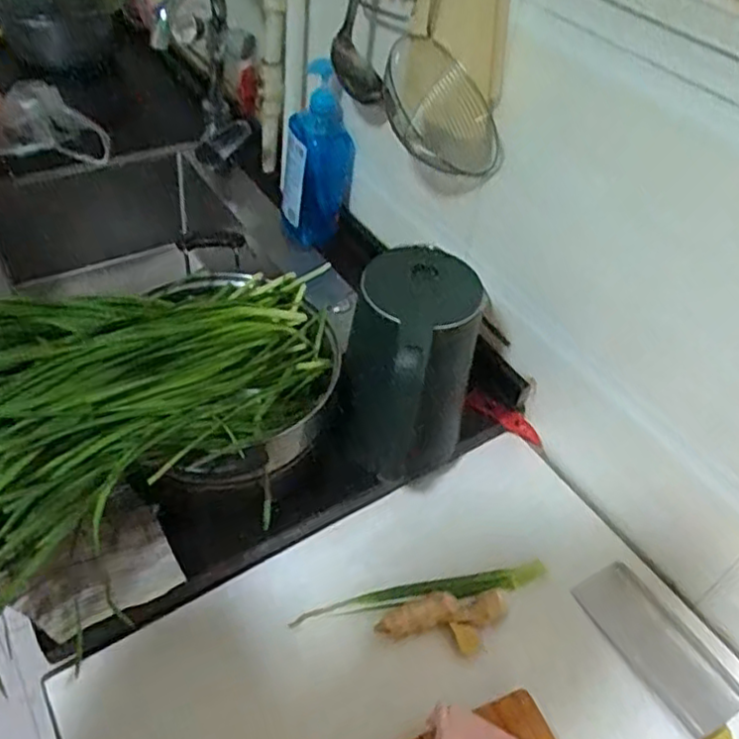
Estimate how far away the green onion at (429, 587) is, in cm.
72.8
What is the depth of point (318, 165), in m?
0.961
